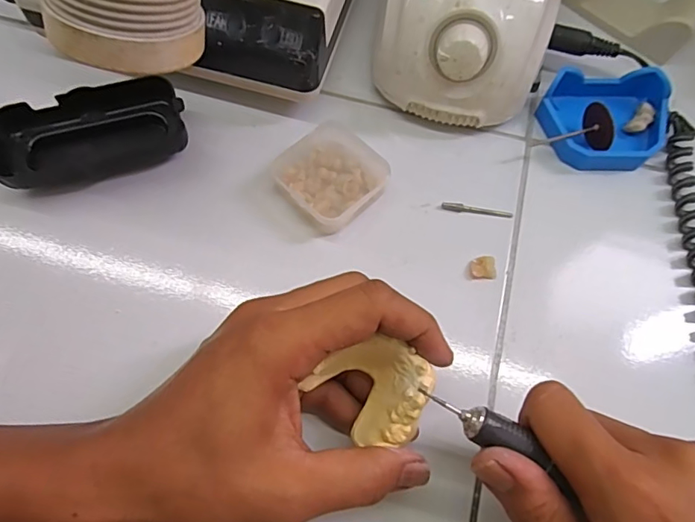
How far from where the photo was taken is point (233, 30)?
284 millimetres

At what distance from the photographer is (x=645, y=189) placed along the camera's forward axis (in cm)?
32.3

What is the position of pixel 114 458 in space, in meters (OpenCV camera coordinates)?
(-0.090, 0.076, 0.193)

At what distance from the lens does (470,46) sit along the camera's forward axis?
0.894ft

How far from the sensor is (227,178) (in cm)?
31.5

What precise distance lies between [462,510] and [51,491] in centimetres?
18.4

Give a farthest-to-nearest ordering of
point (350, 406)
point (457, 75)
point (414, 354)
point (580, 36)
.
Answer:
point (580, 36), point (457, 75), point (350, 406), point (414, 354)

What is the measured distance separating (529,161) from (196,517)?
276 mm

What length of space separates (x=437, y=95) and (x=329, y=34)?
75 mm

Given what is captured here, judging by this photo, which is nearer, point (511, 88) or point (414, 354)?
point (414, 354)

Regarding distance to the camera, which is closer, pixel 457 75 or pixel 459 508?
pixel 459 508

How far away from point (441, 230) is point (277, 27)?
150 millimetres

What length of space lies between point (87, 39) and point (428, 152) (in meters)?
0.202

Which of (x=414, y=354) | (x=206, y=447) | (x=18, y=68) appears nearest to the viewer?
(x=206, y=447)

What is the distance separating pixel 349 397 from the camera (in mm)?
249

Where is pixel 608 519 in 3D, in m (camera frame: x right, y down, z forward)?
(0.096, 0.095, 0.183)

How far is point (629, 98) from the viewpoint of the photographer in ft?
1.108

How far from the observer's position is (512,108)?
312mm

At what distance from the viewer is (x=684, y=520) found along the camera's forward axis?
6.85 inches

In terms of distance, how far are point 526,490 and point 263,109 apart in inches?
10.41

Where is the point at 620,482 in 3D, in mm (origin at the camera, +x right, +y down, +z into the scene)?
(100, 81, 182)

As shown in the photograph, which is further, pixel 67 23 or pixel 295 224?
pixel 295 224

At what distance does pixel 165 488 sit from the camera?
0.611 feet
